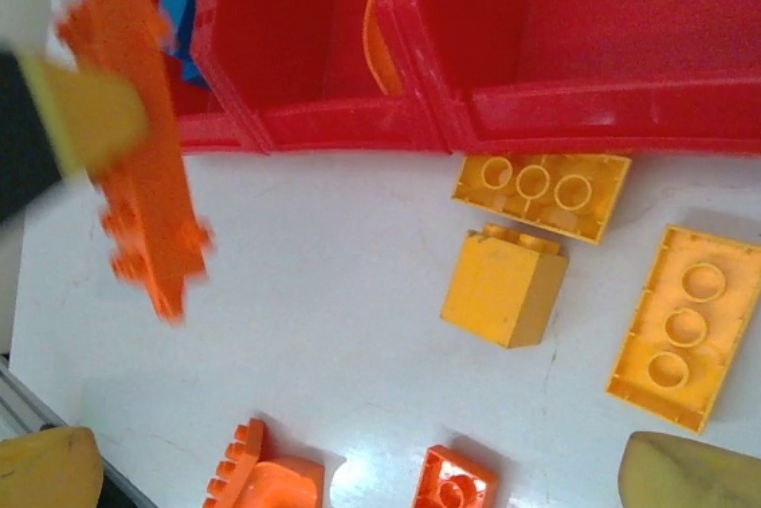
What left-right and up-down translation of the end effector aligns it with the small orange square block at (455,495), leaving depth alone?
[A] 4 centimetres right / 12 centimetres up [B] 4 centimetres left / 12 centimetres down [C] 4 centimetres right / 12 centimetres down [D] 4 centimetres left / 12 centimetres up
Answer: [C] 4 centimetres right / 12 centimetres down
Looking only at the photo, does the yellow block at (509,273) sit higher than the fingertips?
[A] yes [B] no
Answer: [A] yes
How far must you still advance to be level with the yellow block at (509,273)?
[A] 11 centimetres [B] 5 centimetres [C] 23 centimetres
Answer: [A] 11 centimetres
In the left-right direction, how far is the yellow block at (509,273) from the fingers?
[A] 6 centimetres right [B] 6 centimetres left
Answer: [A] 6 centimetres right
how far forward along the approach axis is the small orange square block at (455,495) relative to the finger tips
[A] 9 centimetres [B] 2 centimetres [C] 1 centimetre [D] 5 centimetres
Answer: [A] 9 centimetres
